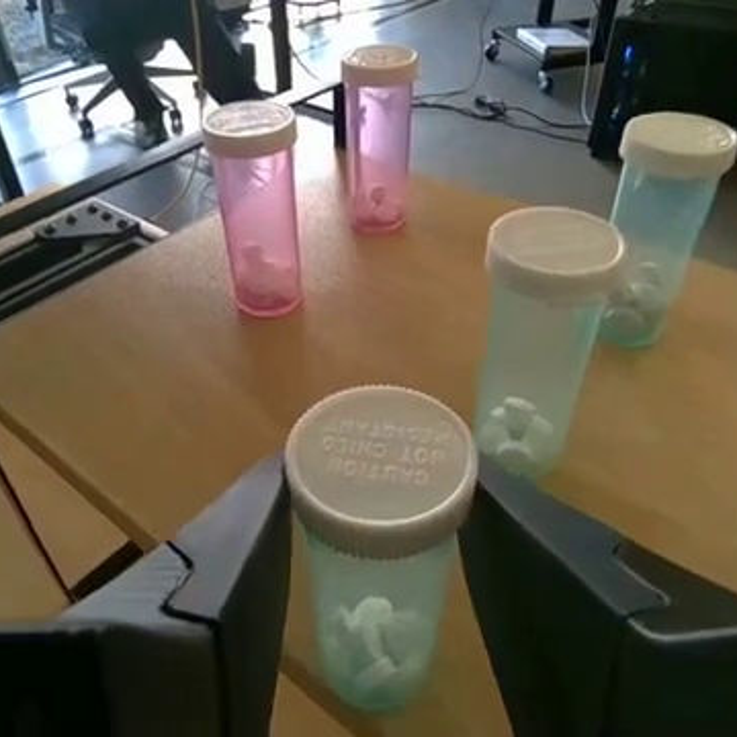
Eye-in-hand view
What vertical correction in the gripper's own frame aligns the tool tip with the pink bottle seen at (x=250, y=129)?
Up: 53 mm.
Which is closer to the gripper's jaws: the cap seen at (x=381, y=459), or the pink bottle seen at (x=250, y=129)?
The cap.
